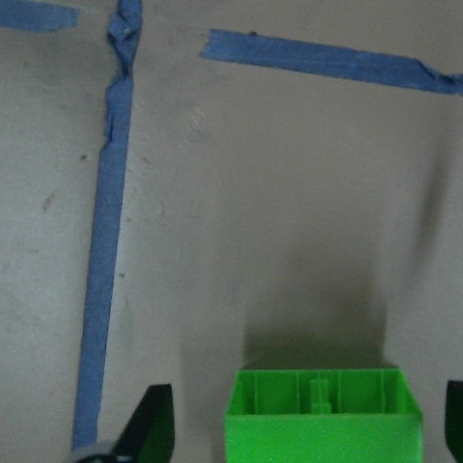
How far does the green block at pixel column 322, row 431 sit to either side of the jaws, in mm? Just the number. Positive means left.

-3

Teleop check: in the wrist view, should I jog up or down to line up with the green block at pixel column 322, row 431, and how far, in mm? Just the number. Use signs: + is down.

2

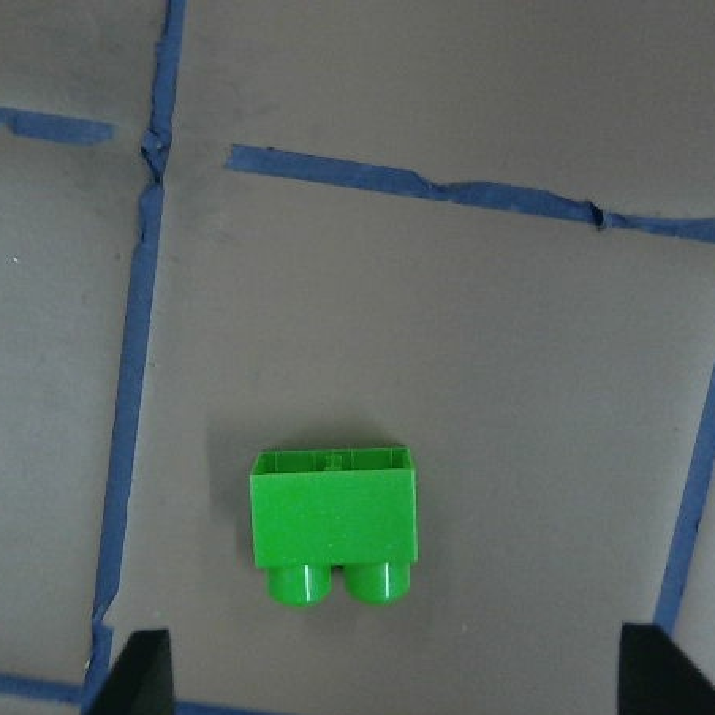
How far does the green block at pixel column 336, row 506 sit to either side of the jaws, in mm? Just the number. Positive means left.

13

